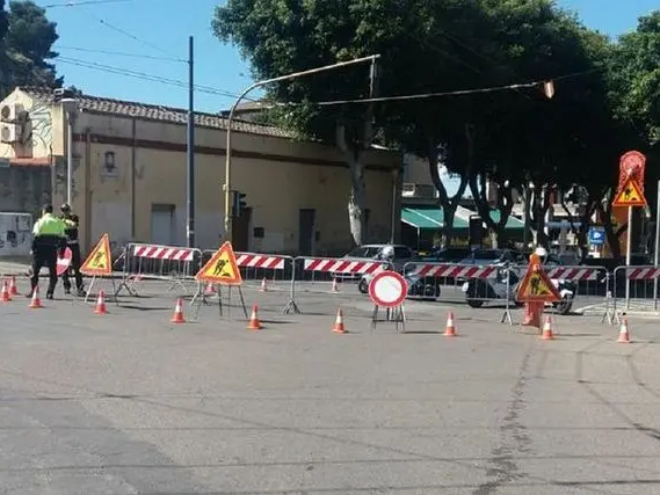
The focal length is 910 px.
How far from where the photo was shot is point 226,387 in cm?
904

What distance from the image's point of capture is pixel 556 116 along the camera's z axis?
38865 millimetres

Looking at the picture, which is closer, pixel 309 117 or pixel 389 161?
pixel 309 117

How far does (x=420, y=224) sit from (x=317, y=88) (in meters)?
19.4

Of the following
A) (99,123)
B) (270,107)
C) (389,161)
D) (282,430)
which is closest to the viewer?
(282,430)

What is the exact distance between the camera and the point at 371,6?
30.6 metres

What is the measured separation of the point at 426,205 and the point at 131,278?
3742cm

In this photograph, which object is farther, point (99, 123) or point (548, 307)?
point (99, 123)

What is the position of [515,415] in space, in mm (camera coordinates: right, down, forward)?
(1640, 1486, 7983)

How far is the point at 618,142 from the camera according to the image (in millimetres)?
38648

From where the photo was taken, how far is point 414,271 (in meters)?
18.8

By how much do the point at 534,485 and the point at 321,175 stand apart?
116ft

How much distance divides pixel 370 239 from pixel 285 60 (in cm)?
1410

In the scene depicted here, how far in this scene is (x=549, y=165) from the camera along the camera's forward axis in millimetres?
42546

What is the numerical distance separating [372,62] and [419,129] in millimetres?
13056

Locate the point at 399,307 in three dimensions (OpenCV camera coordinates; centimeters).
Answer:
(118, 102, 1536)

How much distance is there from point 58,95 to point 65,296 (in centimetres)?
1396

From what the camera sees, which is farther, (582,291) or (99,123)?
(99,123)

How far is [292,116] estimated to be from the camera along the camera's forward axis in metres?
34.7

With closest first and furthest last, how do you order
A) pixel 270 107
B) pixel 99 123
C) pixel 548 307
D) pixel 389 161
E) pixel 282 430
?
pixel 282 430, pixel 548 307, pixel 99 123, pixel 270 107, pixel 389 161

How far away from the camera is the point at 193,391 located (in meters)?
8.80

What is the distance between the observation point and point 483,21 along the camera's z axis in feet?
112

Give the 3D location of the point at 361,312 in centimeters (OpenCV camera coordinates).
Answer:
(64, 132, 1838)
